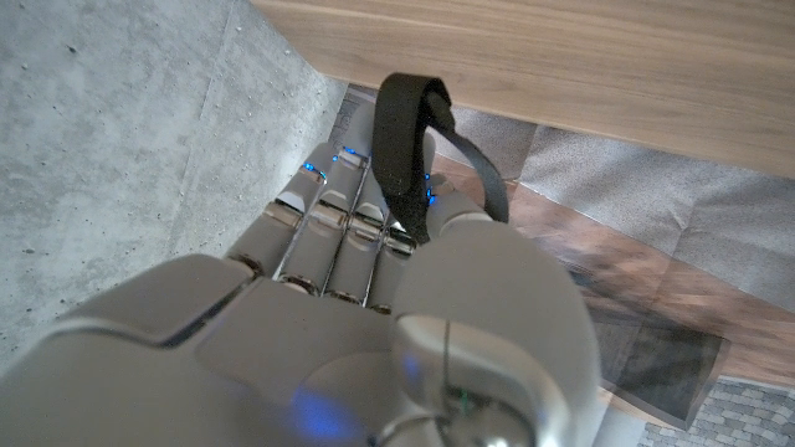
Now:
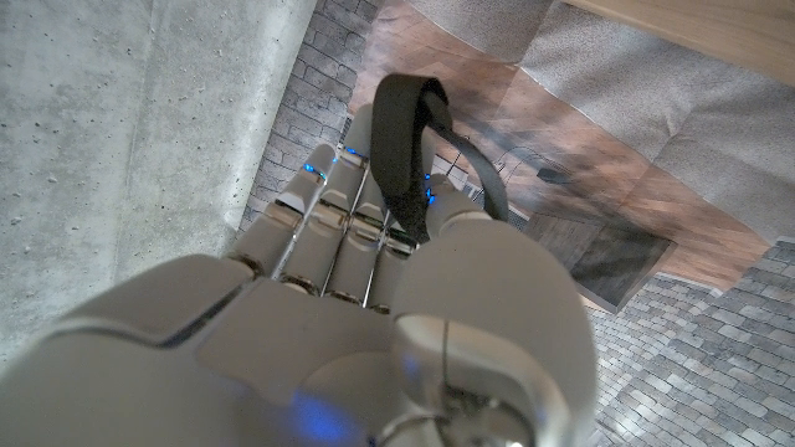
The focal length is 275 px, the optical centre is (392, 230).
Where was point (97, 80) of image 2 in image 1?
[124, 247]
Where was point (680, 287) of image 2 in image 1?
[751, 391]
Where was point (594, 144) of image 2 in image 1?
[607, 243]
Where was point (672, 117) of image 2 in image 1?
[678, 212]
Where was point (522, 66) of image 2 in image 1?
[521, 181]
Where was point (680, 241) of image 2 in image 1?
[731, 338]
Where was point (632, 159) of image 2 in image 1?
[651, 255]
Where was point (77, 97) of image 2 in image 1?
[103, 267]
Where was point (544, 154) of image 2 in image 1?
[560, 257]
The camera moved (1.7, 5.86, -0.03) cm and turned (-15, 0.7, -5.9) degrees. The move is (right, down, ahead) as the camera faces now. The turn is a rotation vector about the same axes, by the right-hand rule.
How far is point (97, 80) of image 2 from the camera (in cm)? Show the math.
Same point in image 1: (124, 247)
Lens distortion: small, but non-square pixels can throw off triangulation
Depth by eye ≈ 31.1 cm
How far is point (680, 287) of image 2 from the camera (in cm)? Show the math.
Same point in image 1: (751, 391)
Lens distortion: small, but non-square pixels can throw off triangulation
Depth by eye ≈ 38.9 cm
